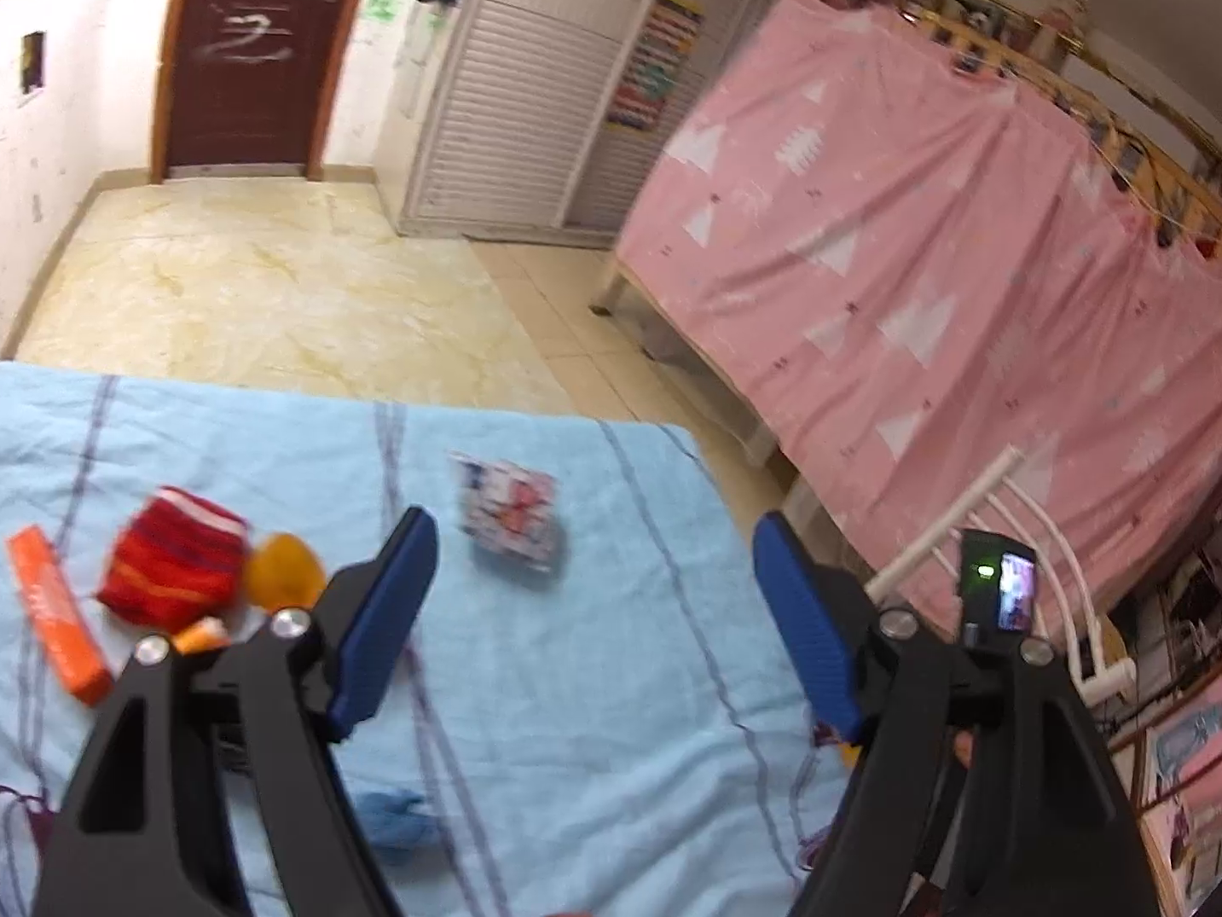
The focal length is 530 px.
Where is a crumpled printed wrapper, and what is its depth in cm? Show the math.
Pixel: (510, 523)
Edge pixels: (505, 461), (512, 560)
Apparent span = sqrt((512 - 505)^2 + (560 - 461)^2) = 99 px
Real span: about 5.5 cm
Distance = focal length * real span / apparent span = 530 * 5.5 / 99 = 29.4 cm
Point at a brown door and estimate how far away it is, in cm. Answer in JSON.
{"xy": [261, 6], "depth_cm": 144.5}
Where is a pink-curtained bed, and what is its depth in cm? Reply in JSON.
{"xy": [911, 229], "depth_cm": 122.6}
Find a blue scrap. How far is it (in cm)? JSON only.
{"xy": [399, 817], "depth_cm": 14.2}
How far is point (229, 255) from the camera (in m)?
1.52
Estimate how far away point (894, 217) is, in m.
1.26
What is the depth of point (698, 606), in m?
0.31
